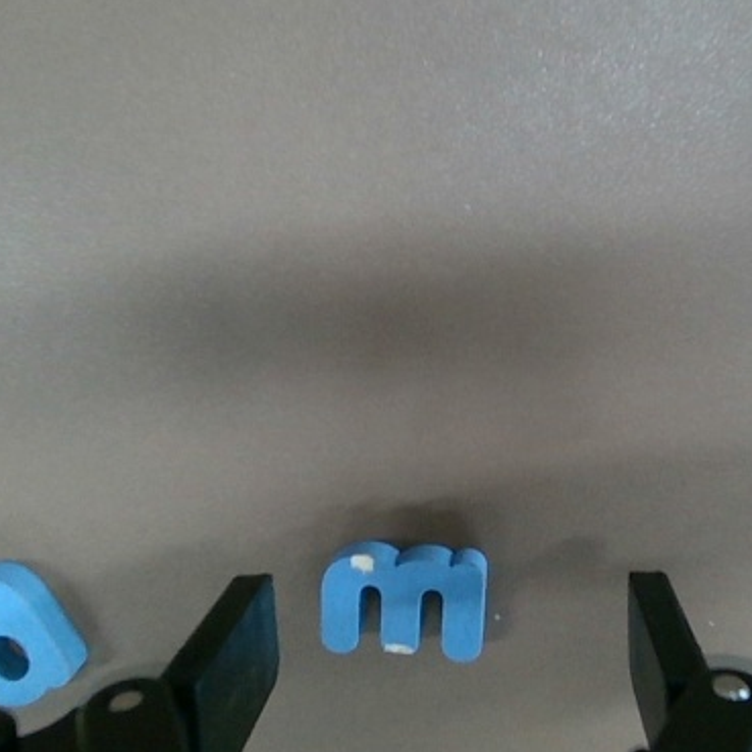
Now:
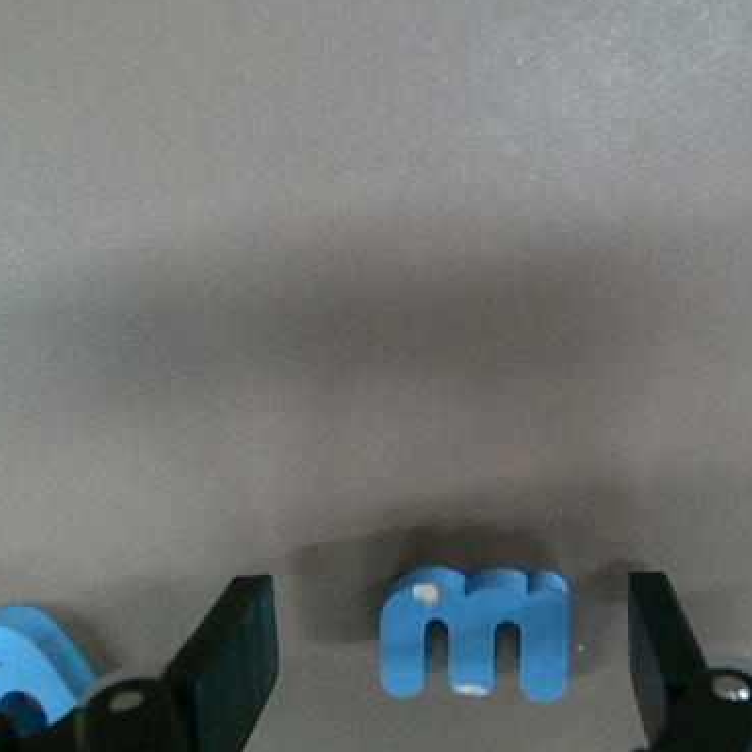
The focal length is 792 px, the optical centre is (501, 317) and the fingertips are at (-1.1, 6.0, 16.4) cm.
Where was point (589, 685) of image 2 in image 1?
[504, 649]
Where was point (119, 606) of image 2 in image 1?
[97, 565]
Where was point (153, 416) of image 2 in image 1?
[132, 400]
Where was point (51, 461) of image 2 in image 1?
[42, 436]
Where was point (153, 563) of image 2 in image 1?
[128, 529]
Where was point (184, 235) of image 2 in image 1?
[165, 244]
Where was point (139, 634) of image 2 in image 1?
[114, 591]
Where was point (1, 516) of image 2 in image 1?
out of view
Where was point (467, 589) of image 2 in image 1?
[398, 560]
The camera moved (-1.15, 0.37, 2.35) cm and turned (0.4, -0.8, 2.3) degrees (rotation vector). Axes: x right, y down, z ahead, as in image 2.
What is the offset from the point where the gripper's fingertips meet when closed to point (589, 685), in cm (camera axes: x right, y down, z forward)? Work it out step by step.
Same point in image 1: (504, 649)
Lens distortion: small
Without the rotation = (504, 649) rotated by (-0.4, 0.8, -2.3) degrees = (529, 655)
Disparity in x = 529 − 589 = -60 px
Pixels from centre = 529 − 501 = 28 px
Depth = (focal length × move right − pixels from centre × move ahead) ÷ disparity = (792 × (-1.15) − 28 × 2.35) ÷ (-60) = (-910.8 − 65.8) ÷ (-60) = -976.6 ÷ (-60) = 16.3 cm
Right of the camera = (x − centre x) × depth ÷ focal length = (589 − 501) × 16.3 ÷ 792 = 1.8 cm
Down from the camera = (y − centre y) × depth ÷ focal length = (685 − 317) × 16.3 ÷ 792 = 7.6 cm
From the fingertips = (right, down, depth) − fingertips = (1.8, 7.6, 16.3) − (-1.1, 6.0, 16.4) = (2.9, 1.6, -0.1) cm
Would the fingertips close on that exact spot? maybe
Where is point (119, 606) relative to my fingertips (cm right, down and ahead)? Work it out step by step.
Same point in image 1: (97, 565)
Lens distortion: small
Without the rotation = (97, 565) rotated by (-0.4, 0.8, -2.3) degrees = (120, 585)
Disparity in y = 585 − 606 = -21 px
Pixels from centre = 585 − 317 = 268 px
Depth = (focal length × move down − pixels from centre × move ahead) ÷ disparity = (792 × 0.37 − 268 × 2.35) ÷ (-21) = (293.04 − 629.8) ÷ (-21) = -336.76 ÷ (-21) = 16.0 cm
Right of the camera = (x − centre x) × depth ÷ focal length = (119 − 501) × 16.0 ÷ 792 = -7.7 cm
Down from the camera = (y − centre y) × depth ÷ focal length = (606 − 317) × 16.0 ÷ 792 = 5.8 cm
From the fingertips = (right, down, depth) − fingertips = (-7.7, 5.8, 16.0) − (-1.1, 6.0, 16.4) = (-6.6, -0.2, -0.4) cm
Would the fingertips close on that exact spot? no
